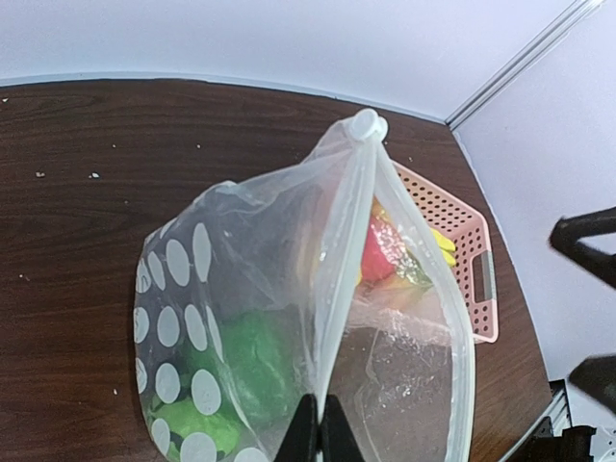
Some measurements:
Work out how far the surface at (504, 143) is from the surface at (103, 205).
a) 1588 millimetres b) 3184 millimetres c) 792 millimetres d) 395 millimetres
c) 792 millimetres
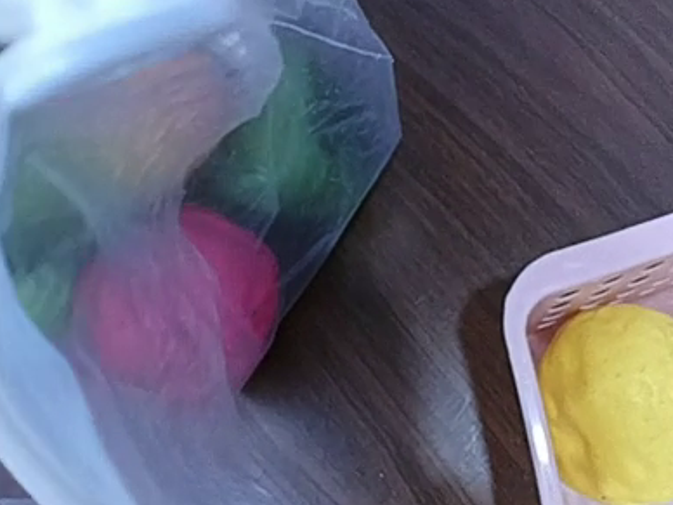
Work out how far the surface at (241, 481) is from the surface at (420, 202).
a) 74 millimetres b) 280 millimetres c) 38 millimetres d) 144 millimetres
d) 144 millimetres
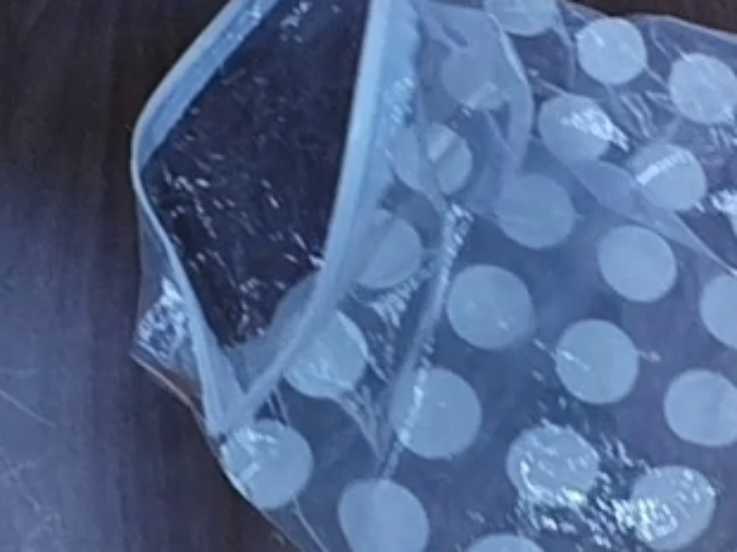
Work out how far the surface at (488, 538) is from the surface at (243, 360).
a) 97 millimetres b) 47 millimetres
a) 97 millimetres
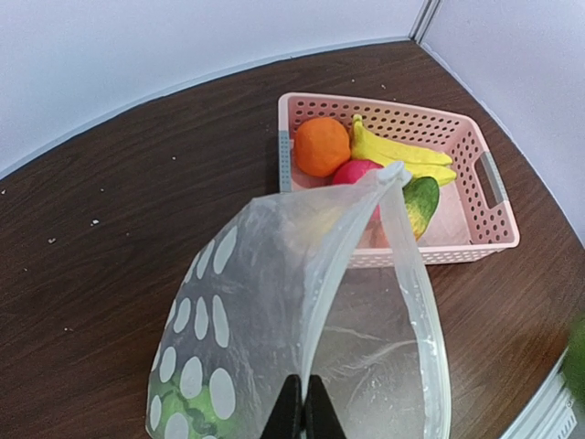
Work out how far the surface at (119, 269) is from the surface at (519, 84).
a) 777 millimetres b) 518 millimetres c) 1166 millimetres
a) 777 millimetres
